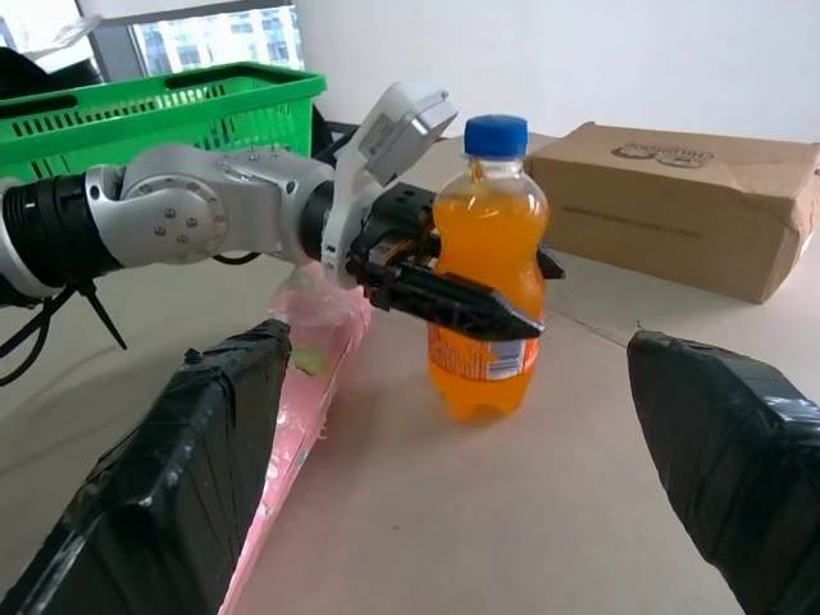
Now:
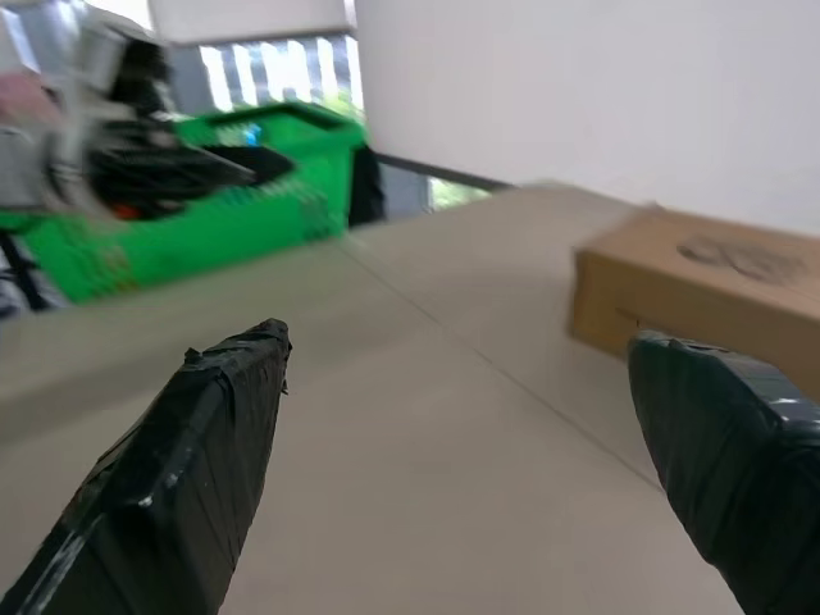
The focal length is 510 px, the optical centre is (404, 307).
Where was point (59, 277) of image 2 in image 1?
hidden
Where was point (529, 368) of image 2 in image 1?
hidden
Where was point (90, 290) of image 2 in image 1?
hidden
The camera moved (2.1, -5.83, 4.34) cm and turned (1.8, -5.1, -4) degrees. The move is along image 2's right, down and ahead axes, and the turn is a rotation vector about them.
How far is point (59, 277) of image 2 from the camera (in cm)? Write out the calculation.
Match in image 1: hidden, so can't triangulate
Depth ≈ 51.3 cm
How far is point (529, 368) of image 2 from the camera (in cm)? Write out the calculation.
Match in image 1: hidden, so can't triangulate
Depth ≈ 36.5 cm
